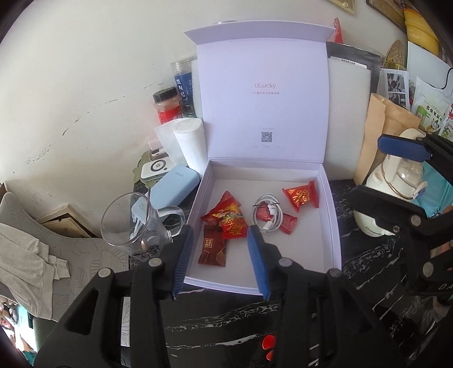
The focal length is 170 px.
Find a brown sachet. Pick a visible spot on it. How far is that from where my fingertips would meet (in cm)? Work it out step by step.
Where the fingertips would meet: pixel (220, 227), depth ≈ 13.1 cm
Brown sachet: pixel (213, 254), depth ≈ 25.1 cm
Ahead = object depth - fingertip depth = 25.1 - 13.1 = 12.0 cm
Right of the fingertips ≈ -1.2 cm
Down from the fingertips ≈ 7.8 cm
Total distance = √(ahead² + right² + down²) = √(12.0² + (-1.2)² + 7.8²) = 14.4 cm
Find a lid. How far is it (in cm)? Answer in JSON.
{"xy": [263, 73], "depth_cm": 23.5}
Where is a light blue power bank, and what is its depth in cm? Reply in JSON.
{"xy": [170, 190], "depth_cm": 33.6}
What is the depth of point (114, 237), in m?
0.200
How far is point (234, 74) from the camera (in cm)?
24.7
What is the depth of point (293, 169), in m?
0.309
